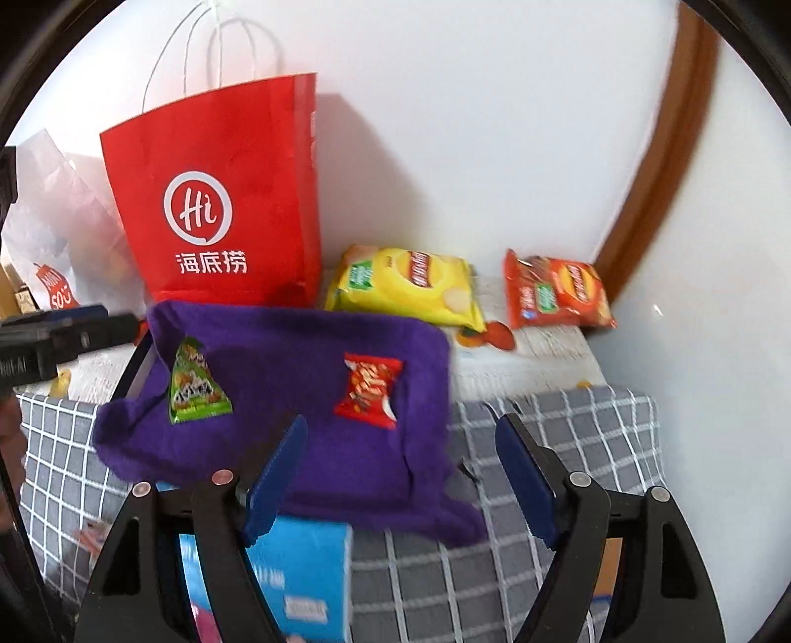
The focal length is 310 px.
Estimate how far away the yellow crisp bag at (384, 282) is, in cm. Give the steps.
Actual size ≈ 17.0 cm
Edges: (335, 275), (472, 295)
Size in pixels = √((472 − 335)² + (295 − 275)²) = 138 px
Distance = focal length × actual size ÷ size in pixels = 310 × 17.0 ÷ 138 = 38.2 cm
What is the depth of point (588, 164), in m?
0.322
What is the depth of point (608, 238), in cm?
41.3
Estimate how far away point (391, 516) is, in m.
0.188
